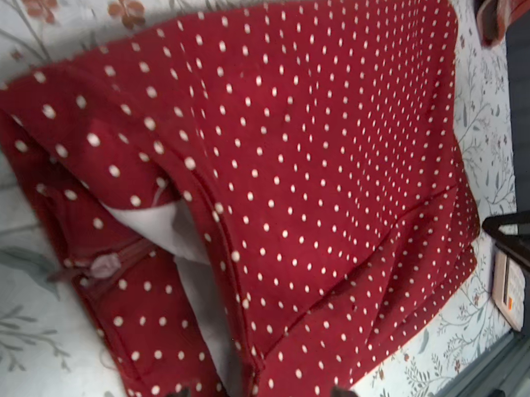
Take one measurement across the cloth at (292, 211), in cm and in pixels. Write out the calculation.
Actual size ≈ 24.2 cm
Edge pixels: (195, 13), (370, 370)
Apparent size = √((370 - 195)² + (370 - 13)²) = 398 px
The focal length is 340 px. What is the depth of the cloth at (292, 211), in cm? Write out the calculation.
Distance from the camera = focal length × actual size / apparent size = 340 × 24.2 / 398 = 20.7 cm
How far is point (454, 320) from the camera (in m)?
0.38
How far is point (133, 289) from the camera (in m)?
0.14
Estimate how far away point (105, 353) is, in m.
0.14
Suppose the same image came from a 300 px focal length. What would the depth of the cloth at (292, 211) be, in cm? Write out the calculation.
Distance from the camera = focal length × actual size / apparent size = 300 × 24.2 / 398 = 18.2 cm
